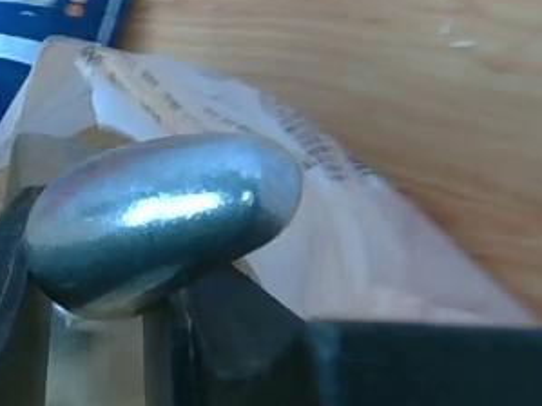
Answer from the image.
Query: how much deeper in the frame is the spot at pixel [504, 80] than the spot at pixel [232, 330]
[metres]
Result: 0.20 metres
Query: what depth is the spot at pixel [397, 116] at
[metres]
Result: 0.30 metres
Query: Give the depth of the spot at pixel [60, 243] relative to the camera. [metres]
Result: 0.09 metres
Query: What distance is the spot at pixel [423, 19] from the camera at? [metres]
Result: 0.29 metres
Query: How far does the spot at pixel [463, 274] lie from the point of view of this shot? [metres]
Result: 0.27 metres
